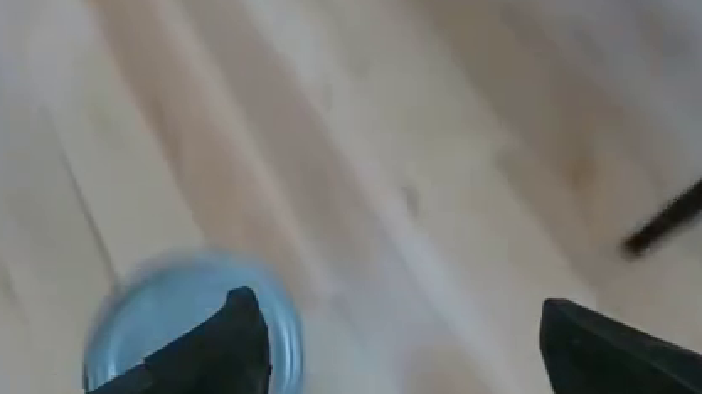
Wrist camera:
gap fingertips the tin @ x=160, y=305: 170 millimetres
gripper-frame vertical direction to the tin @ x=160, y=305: down
